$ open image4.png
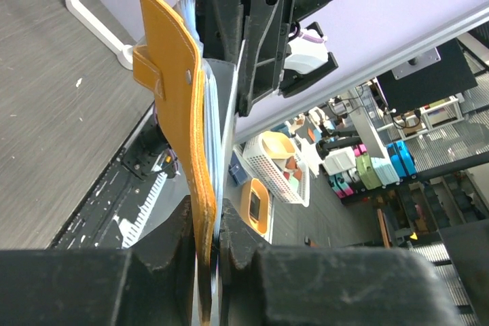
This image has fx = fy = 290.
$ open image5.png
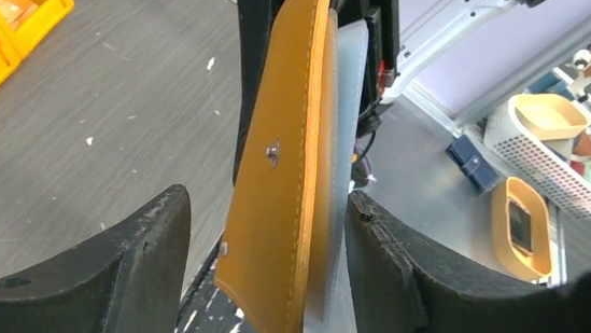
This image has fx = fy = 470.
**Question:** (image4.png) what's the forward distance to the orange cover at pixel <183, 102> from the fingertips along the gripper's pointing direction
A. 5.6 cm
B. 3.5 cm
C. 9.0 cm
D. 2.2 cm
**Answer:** D. 2.2 cm

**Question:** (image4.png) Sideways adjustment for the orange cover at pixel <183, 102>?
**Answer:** Left by 0.9 cm.

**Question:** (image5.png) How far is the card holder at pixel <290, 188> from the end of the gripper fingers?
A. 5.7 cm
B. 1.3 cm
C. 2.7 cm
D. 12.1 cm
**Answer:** C. 2.7 cm

